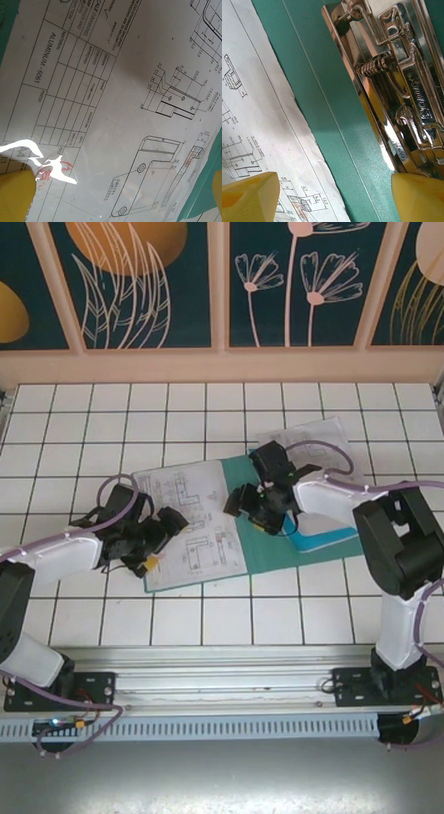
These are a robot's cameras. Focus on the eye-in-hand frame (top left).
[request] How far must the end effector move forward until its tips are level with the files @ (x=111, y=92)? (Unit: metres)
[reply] About 0.026 meters
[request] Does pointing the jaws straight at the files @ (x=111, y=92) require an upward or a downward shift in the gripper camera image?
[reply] Up
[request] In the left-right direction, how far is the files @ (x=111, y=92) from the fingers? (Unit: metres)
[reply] Left: 0.006 meters
